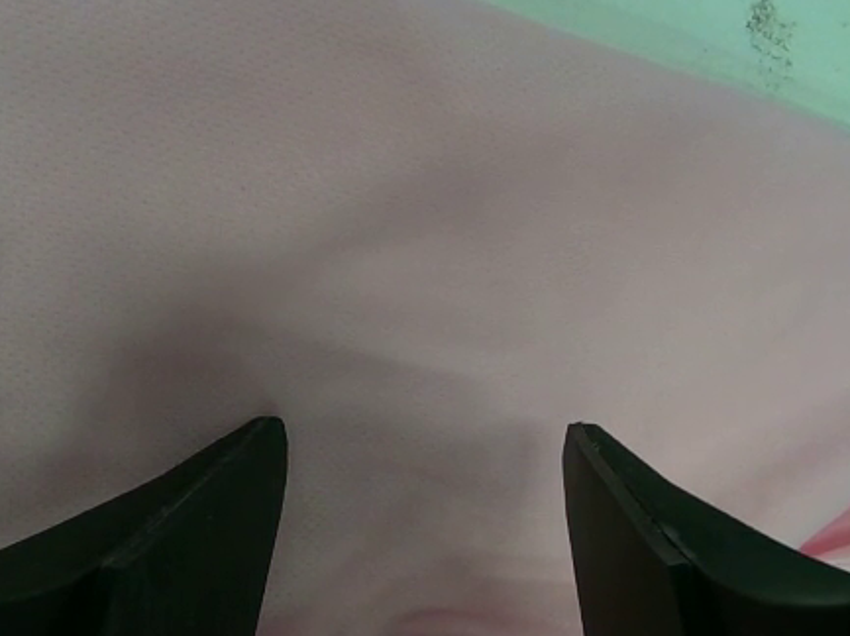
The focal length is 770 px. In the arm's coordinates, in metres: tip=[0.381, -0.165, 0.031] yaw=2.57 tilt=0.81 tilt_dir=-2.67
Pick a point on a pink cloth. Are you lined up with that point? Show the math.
Pink cloth: at (183, 171)
Going straight down, the gripper lands at: (394, 420)
Offset right in the picture: about -0.039 m
Offset up in the picture: about 0.050 m
Picture right, in the arm's axes = (cos(yaw), sin(yaw)) = (cos(2.57), sin(2.57)) = (-0.841, 0.541)
Picture up, in the arm's axes = (-sin(yaw), cos(yaw)) = (-0.541, -0.841)
Move = offset right * picture right + offset up * picture up = -0.039 * (-0.841, 0.541) + 0.050 * (-0.541, -0.841) = (0.006, -0.063) m
Target = tip + move = (0.381, -0.165) + (0.006, -0.063) = (0.387, -0.228) m
Length of the move = sqrt(0.006^2 + (-0.063)^2) = 0.063 m
Lined up (within 0.02 m)? 0.063 >= 0.02, so no
